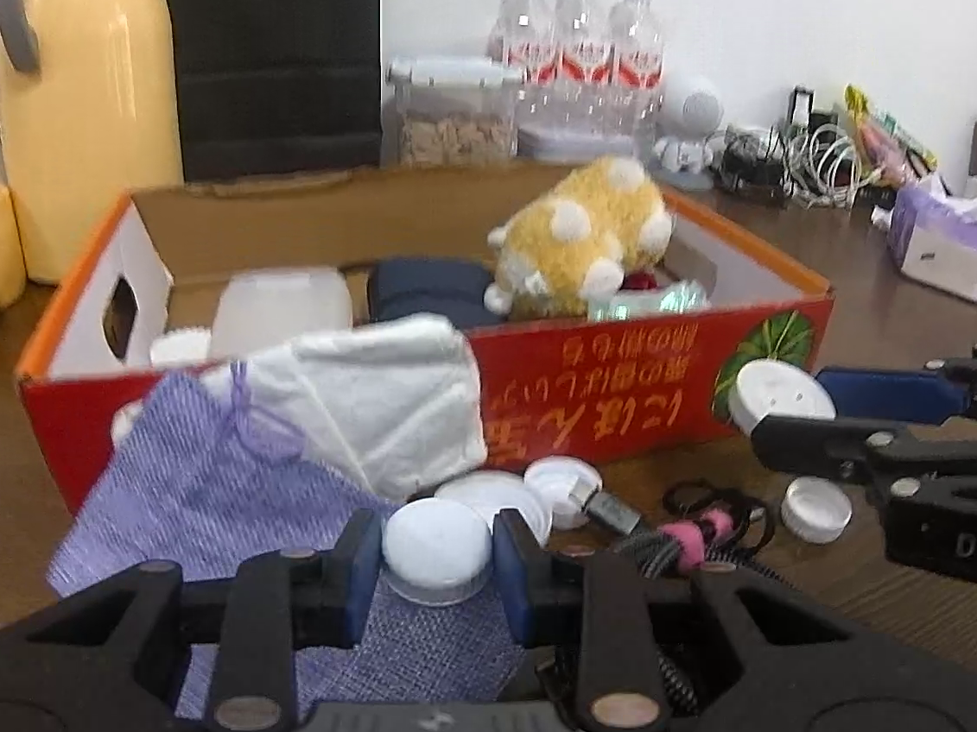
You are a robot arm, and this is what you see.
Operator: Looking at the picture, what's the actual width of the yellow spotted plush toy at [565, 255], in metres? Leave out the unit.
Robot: 0.057
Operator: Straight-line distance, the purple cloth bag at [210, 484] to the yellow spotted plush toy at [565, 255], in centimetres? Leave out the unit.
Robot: 18.0
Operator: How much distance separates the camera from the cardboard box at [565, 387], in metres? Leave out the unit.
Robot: 0.227
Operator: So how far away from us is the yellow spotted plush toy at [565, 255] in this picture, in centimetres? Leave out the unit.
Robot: 28.0
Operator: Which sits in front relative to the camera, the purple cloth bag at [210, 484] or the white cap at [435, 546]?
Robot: white cap
